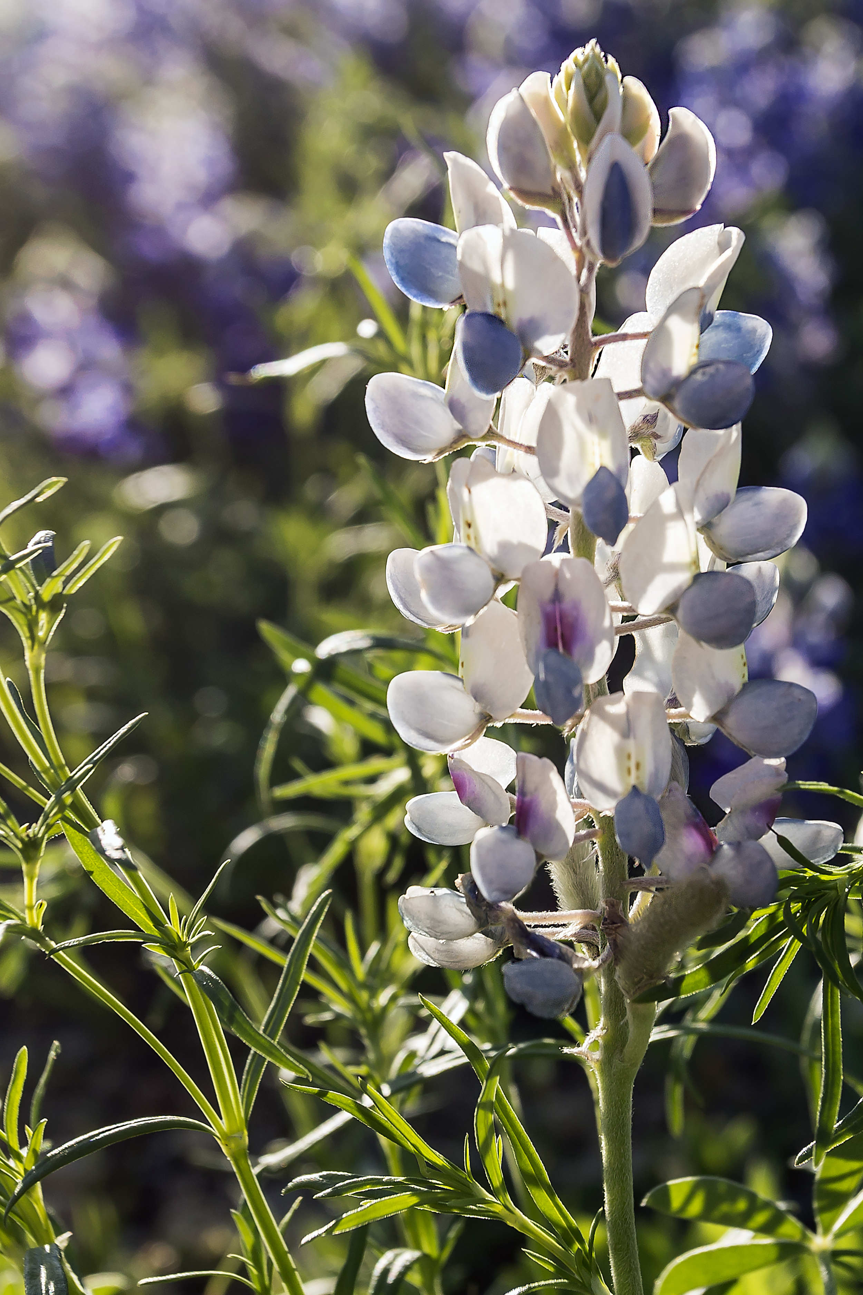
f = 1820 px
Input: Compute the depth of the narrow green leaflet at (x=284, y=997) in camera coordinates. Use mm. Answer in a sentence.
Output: The camera sees the narrow green leaflet at (x=284, y=997) at a depth of 246 millimetres.
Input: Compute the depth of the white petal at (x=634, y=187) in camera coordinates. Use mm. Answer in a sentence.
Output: The camera sees the white petal at (x=634, y=187) at a depth of 224 millimetres.
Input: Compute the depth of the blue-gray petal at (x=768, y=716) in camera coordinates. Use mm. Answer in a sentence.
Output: The camera sees the blue-gray petal at (x=768, y=716) at a depth of 232 millimetres.
